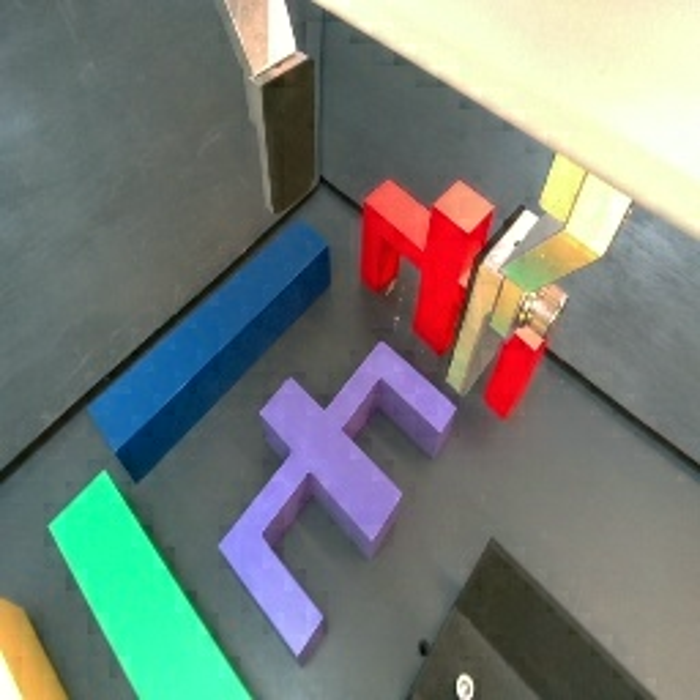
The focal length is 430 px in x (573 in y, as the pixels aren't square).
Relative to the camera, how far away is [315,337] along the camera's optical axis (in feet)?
1.18

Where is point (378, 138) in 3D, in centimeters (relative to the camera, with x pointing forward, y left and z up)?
(41.4, -3.6, 15.6)

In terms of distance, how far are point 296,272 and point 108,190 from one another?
153 mm

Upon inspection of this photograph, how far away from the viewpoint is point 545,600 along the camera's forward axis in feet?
0.76

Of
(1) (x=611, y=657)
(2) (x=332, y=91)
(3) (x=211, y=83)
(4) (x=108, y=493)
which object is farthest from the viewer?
(2) (x=332, y=91)

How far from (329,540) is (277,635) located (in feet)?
0.18

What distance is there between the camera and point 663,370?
307mm

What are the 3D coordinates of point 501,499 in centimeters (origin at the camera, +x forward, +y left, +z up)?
(29.6, -11.1, -7.6)

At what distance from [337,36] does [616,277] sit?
1.002 feet

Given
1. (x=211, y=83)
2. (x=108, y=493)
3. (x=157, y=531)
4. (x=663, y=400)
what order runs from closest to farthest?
(x=108, y=493) → (x=157, y=531) → (x=663, y=400) → (x=211, y=83)

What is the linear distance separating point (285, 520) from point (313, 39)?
35.4 cm

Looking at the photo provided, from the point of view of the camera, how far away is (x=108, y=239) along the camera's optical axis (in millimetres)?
331

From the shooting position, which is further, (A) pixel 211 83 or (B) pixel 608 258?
(A) pixel 211 83

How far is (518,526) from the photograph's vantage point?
0.942 ft

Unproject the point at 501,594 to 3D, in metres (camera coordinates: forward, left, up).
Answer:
(0.242, -0.091, -0.103)

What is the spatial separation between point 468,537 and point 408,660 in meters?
0.07

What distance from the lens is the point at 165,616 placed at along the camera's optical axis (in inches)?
8.98

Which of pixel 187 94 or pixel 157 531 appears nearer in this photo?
pixel 157 531

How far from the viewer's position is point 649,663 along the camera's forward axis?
0.25 metres

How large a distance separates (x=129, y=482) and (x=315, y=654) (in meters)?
0.16

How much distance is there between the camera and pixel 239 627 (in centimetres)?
25.9

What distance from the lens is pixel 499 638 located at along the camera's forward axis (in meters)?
0.24

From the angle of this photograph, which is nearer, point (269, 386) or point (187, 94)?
point (269, 386)
